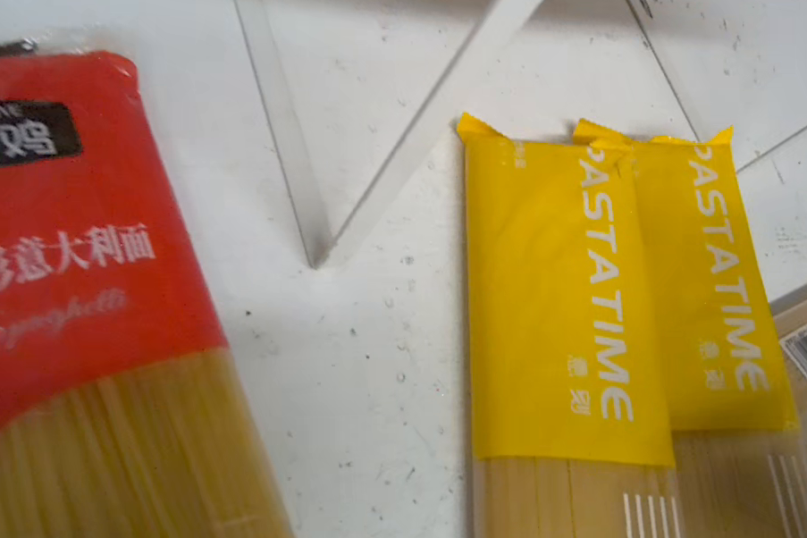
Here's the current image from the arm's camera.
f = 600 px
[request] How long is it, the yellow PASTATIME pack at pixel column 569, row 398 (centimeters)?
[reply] 13.5
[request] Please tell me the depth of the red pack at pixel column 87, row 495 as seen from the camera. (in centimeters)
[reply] 15.2
